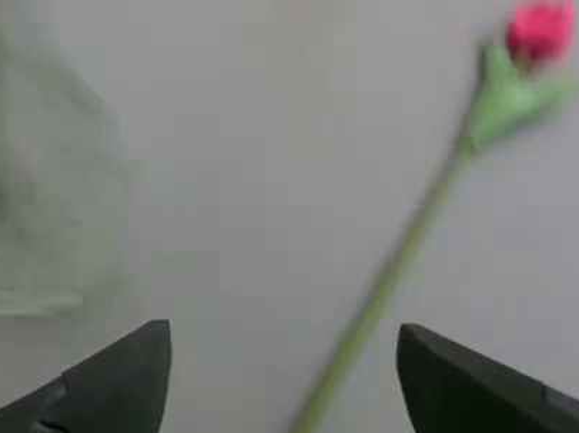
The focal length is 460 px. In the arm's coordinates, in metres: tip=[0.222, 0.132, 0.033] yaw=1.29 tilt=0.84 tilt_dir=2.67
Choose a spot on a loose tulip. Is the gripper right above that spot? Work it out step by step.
Loose tulip: at (539, 29)
Going straight down, the gripper lands at: (242, 384)
Gap right in the picture ≈ 0.183 m
Gap up in the picture ≈ 0.220 m
Picture right, in the arm's axes = (cos(yaw), sin(yaw)) = (cos(1.29), sin(1.29)) = (0.277, 0.961)
Picture up, in the arm's axes = (-sin(yaw), cos(yaw)) = (-0.961, 0.277)
Move = gap right * picture right + gap up * picture up = 0.183 * (0.277, 0.961) + 0.220 * (-0.961, 0.277) = (-0.161, 0.237) m
Goal = tip + move = (0.222, 0.132) + (-0.161, 0.237) = (0.061, 0.369) m
Distance to move = sqrt((-0.161)^2 + 0.237^2) = 0.287 m
Lined up (within 0.02 m)? 0.287 >= 0.02, so no
